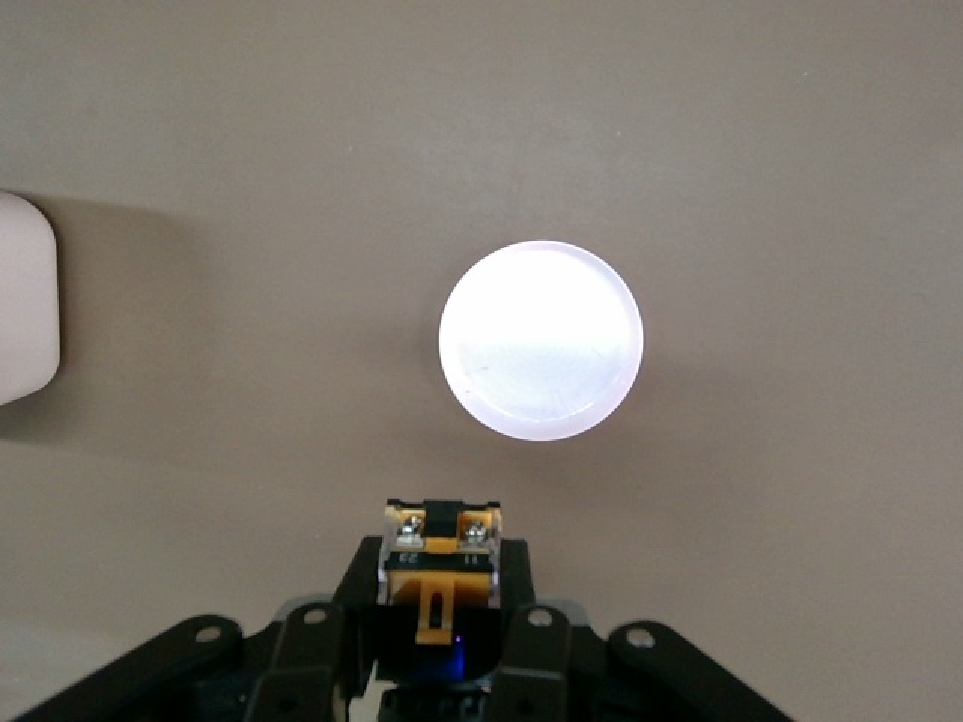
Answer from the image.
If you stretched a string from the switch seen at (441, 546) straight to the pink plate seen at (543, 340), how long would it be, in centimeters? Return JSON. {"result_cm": 41.4}
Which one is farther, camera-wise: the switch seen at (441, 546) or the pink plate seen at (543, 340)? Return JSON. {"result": "pink plate"}
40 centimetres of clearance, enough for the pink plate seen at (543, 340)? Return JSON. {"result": true}
